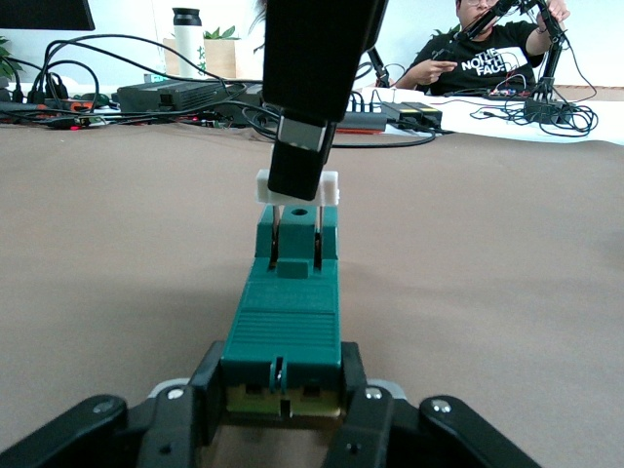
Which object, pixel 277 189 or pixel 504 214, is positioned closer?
pixel 277 189

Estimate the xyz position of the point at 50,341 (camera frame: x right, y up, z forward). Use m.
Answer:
(-0.127, -0.050, 0.180)

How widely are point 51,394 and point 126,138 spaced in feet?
1.591

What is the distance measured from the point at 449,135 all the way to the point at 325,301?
546mm

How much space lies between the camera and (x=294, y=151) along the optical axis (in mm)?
160

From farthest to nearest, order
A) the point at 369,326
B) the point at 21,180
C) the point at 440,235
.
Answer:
the point at 21,180, the point at 440,235, the point at 369,326

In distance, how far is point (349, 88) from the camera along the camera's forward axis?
0.439 feet

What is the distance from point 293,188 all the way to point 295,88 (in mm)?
46

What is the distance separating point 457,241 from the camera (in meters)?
0.282

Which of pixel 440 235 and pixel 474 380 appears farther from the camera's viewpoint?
pixel 440 235

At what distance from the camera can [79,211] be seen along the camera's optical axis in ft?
1.047

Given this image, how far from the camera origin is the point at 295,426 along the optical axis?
142mm

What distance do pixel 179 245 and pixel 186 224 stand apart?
34 millimetres

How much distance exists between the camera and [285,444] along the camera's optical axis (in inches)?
5.35

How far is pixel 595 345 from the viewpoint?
0.603 ft

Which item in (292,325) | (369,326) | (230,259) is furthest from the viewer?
(230,259)

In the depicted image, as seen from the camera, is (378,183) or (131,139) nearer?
(378,183)

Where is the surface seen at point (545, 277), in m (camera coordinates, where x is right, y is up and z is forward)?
(0.147, -0.025, 0.239)

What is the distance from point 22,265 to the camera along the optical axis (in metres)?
0.240

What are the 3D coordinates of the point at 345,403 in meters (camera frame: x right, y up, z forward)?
(0.010, -0.055, 0.126)

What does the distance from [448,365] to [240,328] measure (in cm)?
9.6

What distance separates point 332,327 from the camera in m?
0.148

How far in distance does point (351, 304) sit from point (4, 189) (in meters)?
0.363
